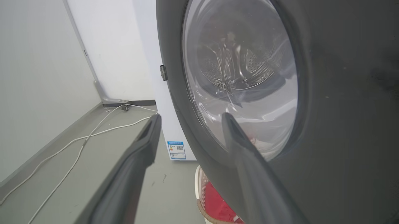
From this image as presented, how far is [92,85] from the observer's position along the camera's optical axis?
1.129 meters

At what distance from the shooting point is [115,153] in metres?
0.816

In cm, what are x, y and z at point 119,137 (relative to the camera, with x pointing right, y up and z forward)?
(-48.1, -18.7, 93.1)

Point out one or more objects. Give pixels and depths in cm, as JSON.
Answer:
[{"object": "side wall", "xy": [37, 77], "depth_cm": 75.7}]

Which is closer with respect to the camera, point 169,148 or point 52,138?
point 169,148

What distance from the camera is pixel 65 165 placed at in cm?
77.3

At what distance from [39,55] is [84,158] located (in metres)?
0.591

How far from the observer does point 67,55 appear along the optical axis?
3.046 ft

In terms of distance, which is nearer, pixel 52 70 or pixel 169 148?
pixel 169 148

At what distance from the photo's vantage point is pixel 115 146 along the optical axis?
2.850 feet

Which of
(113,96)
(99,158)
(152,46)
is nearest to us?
(152,46)

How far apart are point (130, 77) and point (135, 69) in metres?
0.086

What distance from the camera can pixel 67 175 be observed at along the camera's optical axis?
2.343 ft

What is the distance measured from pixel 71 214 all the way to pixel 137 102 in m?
0.827

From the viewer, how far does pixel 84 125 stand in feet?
3.475

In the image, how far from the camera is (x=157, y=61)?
0.464m

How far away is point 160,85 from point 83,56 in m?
0.913

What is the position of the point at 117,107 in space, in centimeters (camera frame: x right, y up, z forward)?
(-66.8, 0.3, 126.0)
